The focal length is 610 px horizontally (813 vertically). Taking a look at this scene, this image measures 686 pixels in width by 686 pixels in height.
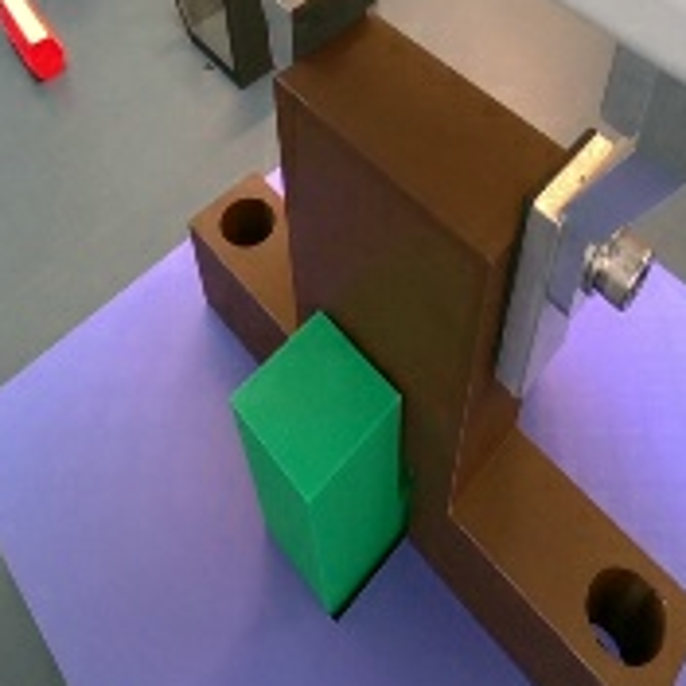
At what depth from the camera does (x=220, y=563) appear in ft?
0.618

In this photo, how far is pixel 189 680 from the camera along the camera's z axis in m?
0.172

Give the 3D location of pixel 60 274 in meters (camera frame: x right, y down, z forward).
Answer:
(-0.146, -0.026, 0.326)

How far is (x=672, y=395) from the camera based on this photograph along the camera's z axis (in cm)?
20.8

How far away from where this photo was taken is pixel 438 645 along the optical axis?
0.173 metres

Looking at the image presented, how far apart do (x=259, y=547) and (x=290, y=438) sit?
0.055 meters

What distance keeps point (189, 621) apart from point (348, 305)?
85mm

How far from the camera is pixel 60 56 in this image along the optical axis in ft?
1.341

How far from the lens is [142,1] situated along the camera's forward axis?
0.452 metres

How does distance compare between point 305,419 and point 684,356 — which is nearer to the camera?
point 305,419

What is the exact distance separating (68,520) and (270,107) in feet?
0.808

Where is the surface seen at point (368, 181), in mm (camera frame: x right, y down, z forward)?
(6, -26, 133)

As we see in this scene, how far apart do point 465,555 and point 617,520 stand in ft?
0.175

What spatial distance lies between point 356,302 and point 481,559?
65 millimetres

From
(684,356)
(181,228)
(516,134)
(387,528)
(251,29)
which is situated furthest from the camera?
(251,29)

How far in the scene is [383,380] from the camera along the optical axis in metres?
0.161

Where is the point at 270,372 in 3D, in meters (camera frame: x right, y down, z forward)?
(-0.018, 0.006, 0.155)

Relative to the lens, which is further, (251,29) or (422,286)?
(251,29)

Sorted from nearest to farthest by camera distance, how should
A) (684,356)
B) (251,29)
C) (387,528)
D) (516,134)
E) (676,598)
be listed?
(516,134) < (676,598) < (387,528) < (684,356) < (251,29)

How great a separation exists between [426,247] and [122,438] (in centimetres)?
13.2

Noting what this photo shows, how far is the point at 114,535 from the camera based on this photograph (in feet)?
0.638

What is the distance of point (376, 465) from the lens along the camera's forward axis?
0.157 meters
